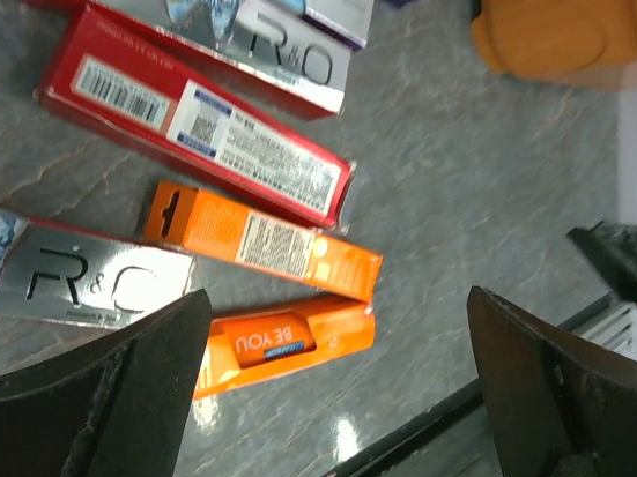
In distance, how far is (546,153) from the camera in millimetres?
562

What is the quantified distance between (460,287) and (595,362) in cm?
41.2

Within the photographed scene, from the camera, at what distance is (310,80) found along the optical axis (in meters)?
0.301

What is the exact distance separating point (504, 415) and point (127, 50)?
0.241 meters

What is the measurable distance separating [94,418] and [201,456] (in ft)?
0.902

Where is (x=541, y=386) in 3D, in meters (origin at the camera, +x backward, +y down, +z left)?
(-0.091, 0.031, -0.047)

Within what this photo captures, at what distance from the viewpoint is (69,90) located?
8.90 inches

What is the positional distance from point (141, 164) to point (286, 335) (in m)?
0.150

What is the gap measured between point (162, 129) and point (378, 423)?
1.061 ft

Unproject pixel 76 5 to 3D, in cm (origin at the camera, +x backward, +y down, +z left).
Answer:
(-23.5, -11.8, 12.2)

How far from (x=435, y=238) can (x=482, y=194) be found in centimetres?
8.9

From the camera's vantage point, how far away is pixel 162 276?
0.259 metres

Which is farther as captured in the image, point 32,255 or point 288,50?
point 288,50

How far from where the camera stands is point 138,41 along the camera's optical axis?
242 mm

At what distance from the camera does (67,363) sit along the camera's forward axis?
89 millimetres

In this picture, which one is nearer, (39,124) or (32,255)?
(32,255)

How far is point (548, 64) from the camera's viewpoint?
425 millimetres

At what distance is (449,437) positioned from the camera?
0.486 meters

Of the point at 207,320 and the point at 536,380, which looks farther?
the point at 207,320

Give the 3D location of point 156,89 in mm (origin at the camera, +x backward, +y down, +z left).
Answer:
(-249, -80, 87)

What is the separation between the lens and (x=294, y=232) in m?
0.315

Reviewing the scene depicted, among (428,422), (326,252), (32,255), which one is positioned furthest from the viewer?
(428,422)

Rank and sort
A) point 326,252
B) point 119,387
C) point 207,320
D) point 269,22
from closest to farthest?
point 119,387 → point 207,320 → point 269,22 → point 326,252
